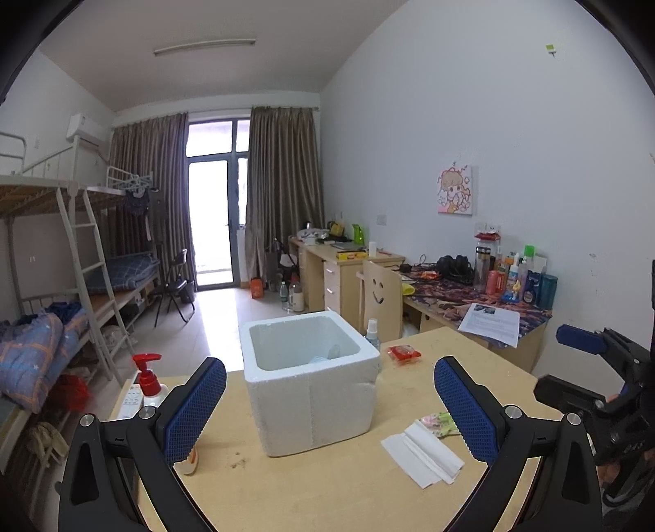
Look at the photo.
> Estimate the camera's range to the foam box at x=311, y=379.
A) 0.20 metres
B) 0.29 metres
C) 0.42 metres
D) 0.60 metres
B) 0.29 metres
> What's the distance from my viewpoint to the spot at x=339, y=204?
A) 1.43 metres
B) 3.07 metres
B) 3.07 metres
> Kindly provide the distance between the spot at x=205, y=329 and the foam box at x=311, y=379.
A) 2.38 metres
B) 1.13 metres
A) 2.38 metres
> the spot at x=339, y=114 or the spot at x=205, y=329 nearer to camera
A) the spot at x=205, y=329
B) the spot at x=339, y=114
A) the spot at x=205, y=329
